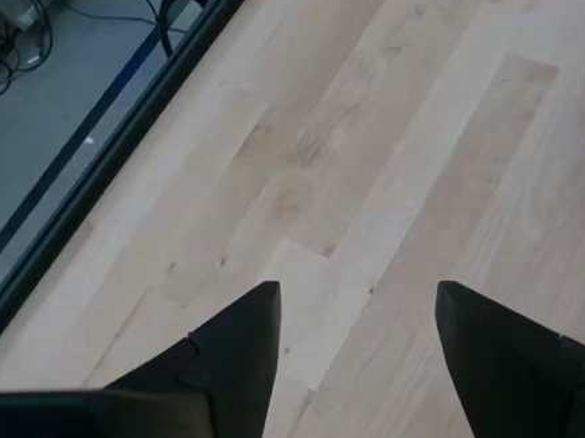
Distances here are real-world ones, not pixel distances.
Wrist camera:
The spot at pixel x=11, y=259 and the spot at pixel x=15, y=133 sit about 567 mm from each other.
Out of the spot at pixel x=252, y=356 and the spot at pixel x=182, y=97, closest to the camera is the spot at pixel x=252, y=356.
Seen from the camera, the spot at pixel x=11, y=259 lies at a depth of 1622 mm.
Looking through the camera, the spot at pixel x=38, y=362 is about 422 mm away.
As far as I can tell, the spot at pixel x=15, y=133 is 1861 mm from the camera.
